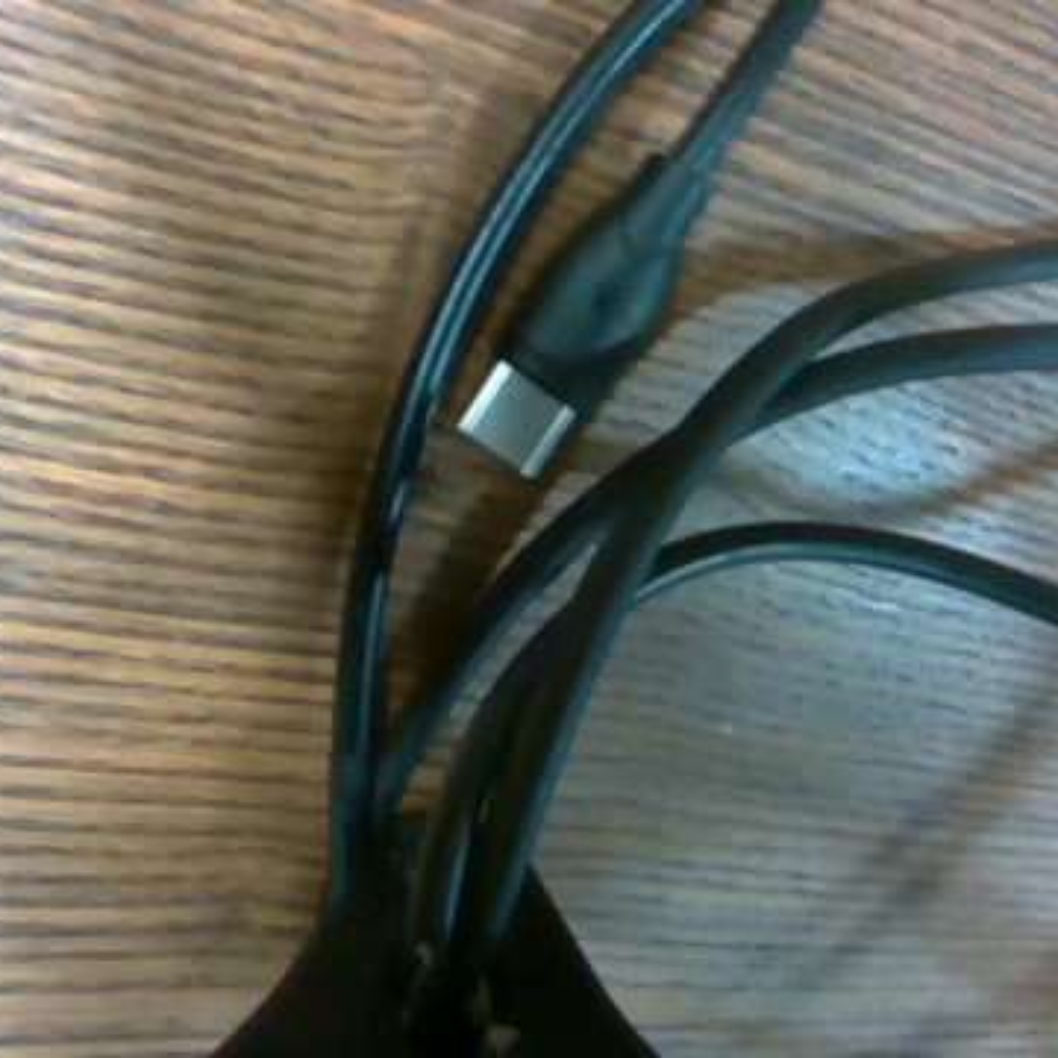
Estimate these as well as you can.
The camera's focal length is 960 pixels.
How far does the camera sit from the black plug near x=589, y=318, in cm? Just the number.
8
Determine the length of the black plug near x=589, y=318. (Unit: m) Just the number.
0.03
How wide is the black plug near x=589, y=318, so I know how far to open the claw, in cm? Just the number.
1
